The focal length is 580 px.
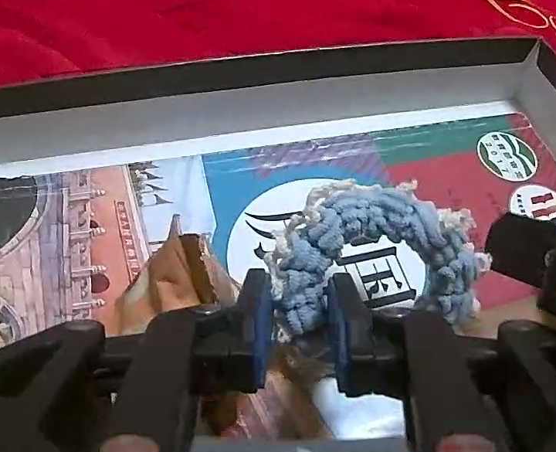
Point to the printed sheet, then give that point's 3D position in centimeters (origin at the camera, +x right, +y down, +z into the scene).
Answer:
(462, 157), at (8.2, -2.9, 24.5)

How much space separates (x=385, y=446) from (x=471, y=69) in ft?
0.757

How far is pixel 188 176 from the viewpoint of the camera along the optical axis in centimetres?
22.6

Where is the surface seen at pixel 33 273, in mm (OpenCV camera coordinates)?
(-88, 19, 194)

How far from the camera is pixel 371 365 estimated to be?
3.92 inches

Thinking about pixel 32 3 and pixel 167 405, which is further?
pixel 32 3

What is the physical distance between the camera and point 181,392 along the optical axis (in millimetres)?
79

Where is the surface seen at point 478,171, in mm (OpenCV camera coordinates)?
(88, -22, 241)

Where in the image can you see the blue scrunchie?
(370,249)

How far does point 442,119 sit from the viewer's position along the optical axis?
257 millimetres

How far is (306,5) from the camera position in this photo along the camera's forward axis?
0.316m

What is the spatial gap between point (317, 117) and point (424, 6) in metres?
0.138

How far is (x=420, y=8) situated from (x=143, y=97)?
0.190 meters

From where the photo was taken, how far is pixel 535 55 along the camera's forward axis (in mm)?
259

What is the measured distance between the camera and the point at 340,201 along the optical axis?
0.501ft

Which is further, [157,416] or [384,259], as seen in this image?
[384,259]

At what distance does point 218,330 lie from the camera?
10.7 centimetres

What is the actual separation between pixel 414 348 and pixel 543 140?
0.203m

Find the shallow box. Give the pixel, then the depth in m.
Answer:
(184,87), 0.227 m

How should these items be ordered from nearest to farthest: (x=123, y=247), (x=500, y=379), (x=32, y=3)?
1. (x=500, y=379)
2. (x=123, y=247)
3. (x=32, y=3)
